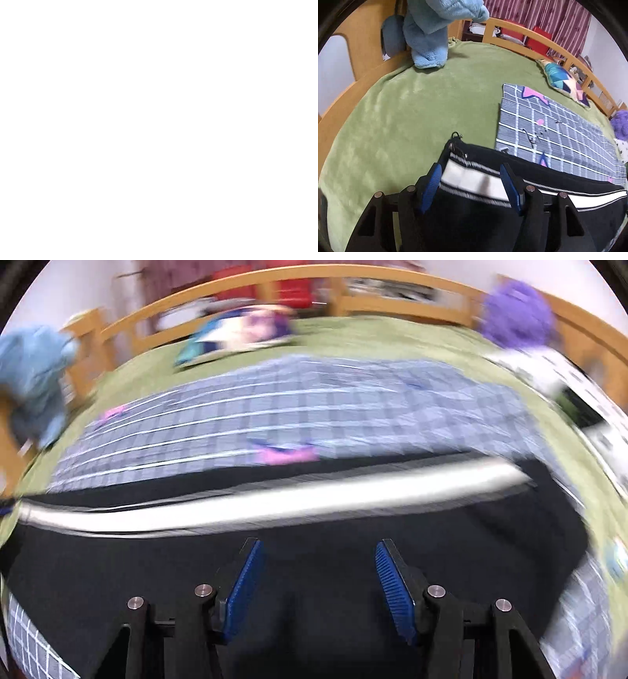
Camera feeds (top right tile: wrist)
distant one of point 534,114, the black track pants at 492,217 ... point 534,114
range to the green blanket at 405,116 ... 21.0 cm
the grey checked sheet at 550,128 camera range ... 24.6 cm
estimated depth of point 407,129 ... 19.4 cm
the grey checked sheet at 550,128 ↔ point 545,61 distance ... 64.1 cm
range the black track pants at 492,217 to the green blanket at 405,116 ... 22.8 cm
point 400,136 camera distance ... 18.3 cm
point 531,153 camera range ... 20.4 cm
